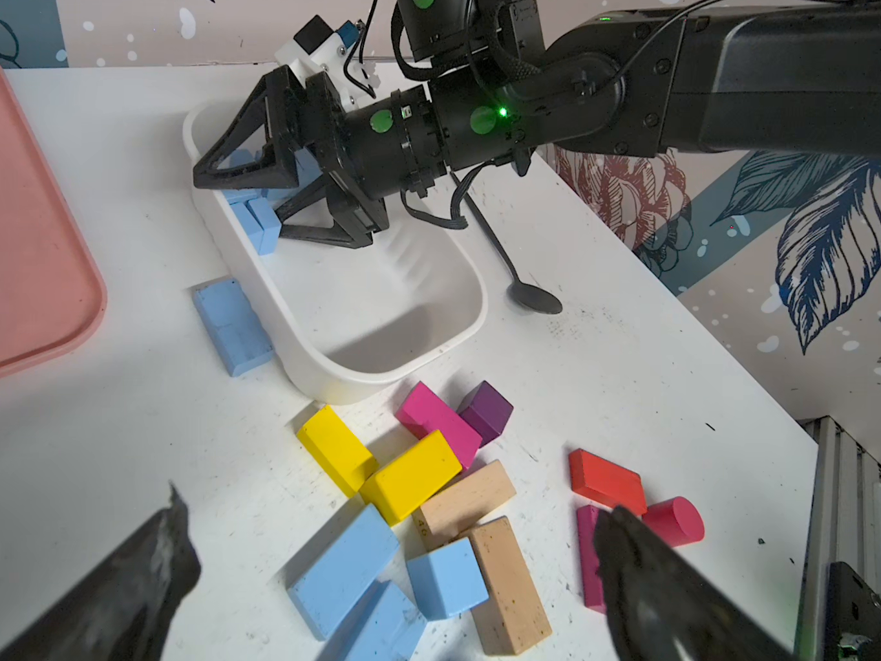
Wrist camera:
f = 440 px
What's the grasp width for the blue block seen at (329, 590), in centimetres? About 2.9 centimetres
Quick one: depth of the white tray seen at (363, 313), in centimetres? About 35.6 centimetres
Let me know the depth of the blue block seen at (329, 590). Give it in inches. About 9.0 inches
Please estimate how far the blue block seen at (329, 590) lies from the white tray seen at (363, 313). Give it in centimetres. About 18.1 centimetres
